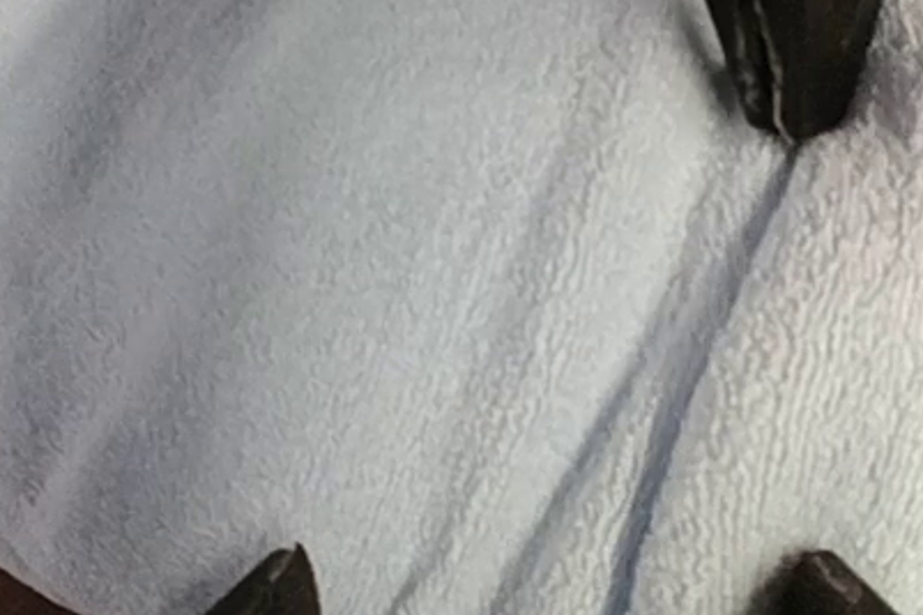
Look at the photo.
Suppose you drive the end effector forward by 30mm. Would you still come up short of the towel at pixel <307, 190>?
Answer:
Yes
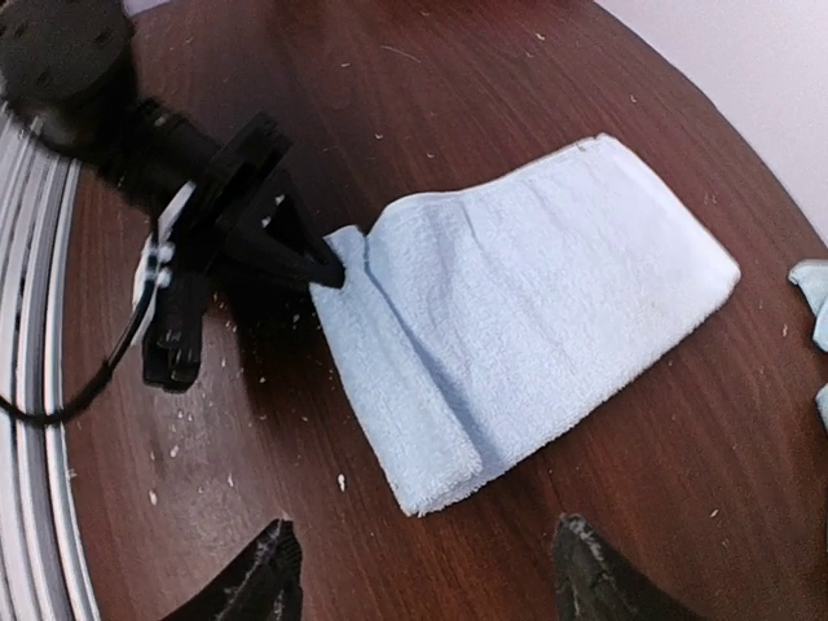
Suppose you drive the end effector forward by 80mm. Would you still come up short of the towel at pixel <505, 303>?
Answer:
Yes
